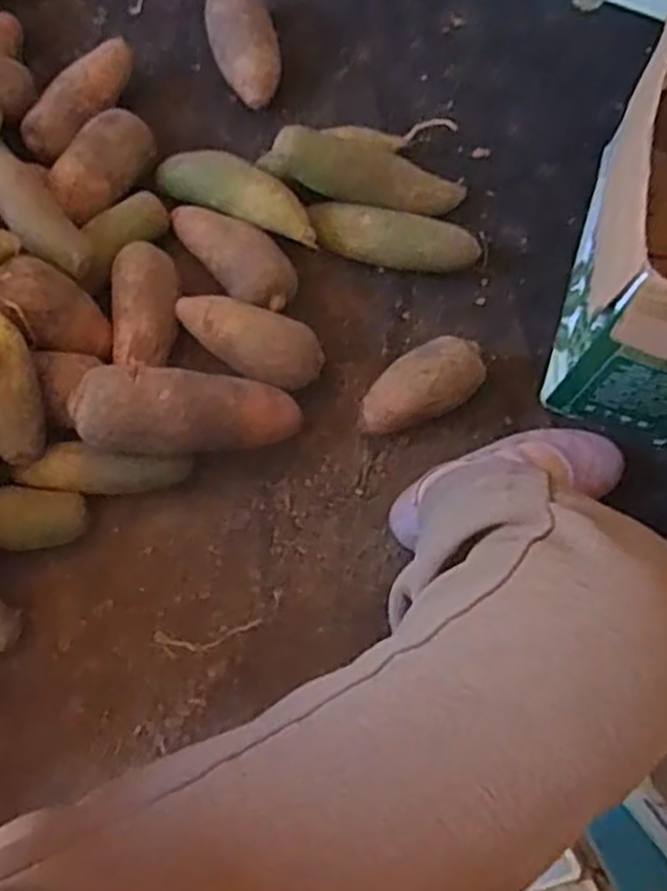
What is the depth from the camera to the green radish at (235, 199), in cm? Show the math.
Edges: (155, 173), (314, 230)
Physical size across the line of sight ≈ 18.9 cm
Size in pixels = √((314 − 155)² + (230 − 173)²) = 169 px
Focal length ≈ 770 px
Distance from the camera = focal length × physical size ÷ size in pixels = 770 × 18.9 ÷ 169 = 86.1 cm
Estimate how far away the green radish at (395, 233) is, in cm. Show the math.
Edges: (312, 222), (482, 253)
Physical size across the line of sight ≈ 18.8 cm
Size in pixels = √((482 − 312)² + (253 − 222)²) = 173 px
Distance from the camera = focal length × physical size ÷ size in pixels = 770 × 18.8 ÷ 173 = 83.7 cm
